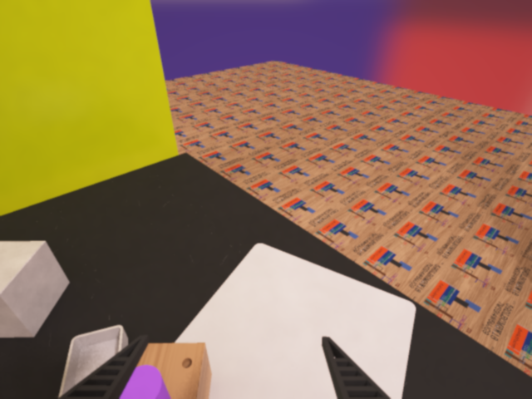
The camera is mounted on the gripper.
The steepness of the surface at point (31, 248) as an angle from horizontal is 1°.
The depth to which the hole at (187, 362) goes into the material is 5 millimeters.
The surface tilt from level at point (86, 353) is 0°.
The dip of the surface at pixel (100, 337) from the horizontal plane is 89°.
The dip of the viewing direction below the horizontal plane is 36°.
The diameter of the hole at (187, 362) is 8 millimeters.
